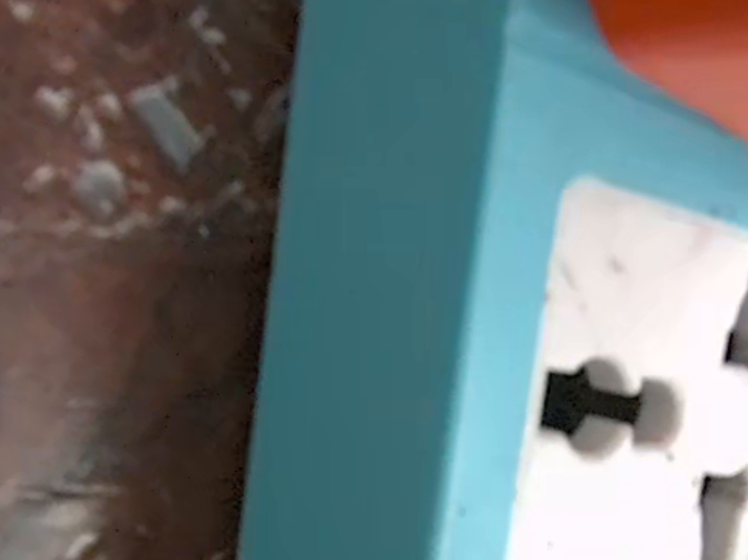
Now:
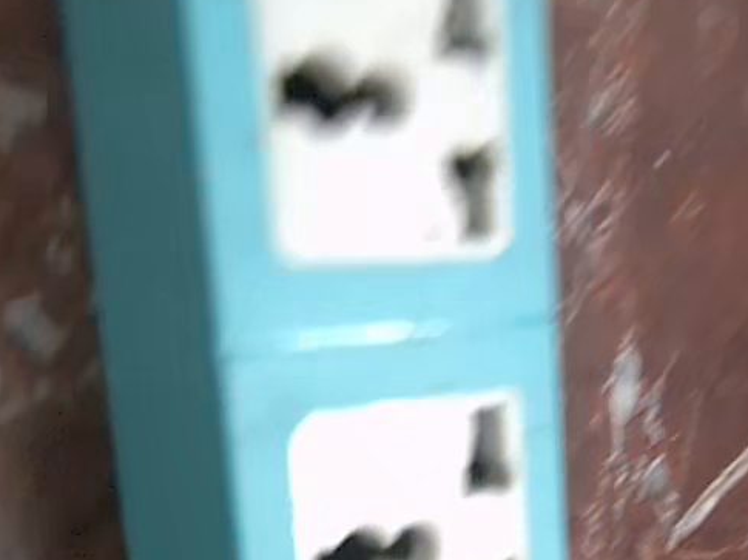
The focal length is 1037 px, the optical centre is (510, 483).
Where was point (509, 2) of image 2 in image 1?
moved
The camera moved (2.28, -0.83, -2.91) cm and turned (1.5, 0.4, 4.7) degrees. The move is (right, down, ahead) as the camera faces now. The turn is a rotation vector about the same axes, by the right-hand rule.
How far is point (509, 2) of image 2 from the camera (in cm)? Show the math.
Match in image 1: it moved, so can't triangulate
Estimated depth ≈ 12.6 cm
